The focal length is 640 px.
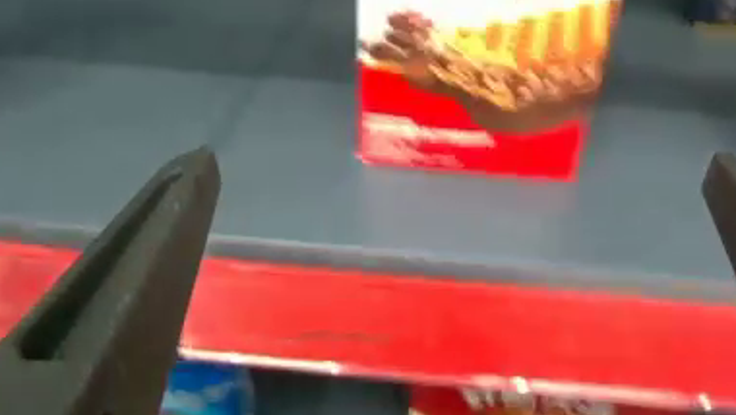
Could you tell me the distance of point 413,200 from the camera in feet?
0.952

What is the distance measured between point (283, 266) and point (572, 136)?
148mm

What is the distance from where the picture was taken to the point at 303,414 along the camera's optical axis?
0.620 m

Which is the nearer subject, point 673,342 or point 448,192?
point 673,342

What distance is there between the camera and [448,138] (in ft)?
0.989

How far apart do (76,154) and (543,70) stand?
22.1 cm

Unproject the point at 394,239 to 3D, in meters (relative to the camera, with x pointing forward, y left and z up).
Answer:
(0.268, -0.012, -0.013)

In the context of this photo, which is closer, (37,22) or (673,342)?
(673,342)

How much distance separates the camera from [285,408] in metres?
0.623

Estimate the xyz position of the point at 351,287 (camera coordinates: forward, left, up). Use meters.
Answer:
(0.256, 0.006, -0.032)

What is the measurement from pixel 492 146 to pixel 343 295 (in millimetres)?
105

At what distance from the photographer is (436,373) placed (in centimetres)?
26.0

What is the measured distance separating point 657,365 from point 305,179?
0.173m

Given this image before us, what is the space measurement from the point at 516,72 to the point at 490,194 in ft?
0.190

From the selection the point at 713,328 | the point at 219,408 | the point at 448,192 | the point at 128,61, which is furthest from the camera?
the point at 219,408

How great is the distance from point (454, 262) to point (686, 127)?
181 millimetres

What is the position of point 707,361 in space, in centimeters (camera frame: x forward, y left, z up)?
(24.5, -13.7, -6.2)

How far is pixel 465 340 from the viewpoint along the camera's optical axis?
25.6 cm

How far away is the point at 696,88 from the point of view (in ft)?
1.237

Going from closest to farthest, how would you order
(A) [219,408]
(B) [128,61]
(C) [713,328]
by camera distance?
(C) [713,328] → (B) [128,61] → (A) [219,408]

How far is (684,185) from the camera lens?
30.1cm

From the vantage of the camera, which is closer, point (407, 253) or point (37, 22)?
point (407, 253)

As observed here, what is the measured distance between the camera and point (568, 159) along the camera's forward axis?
305 mm
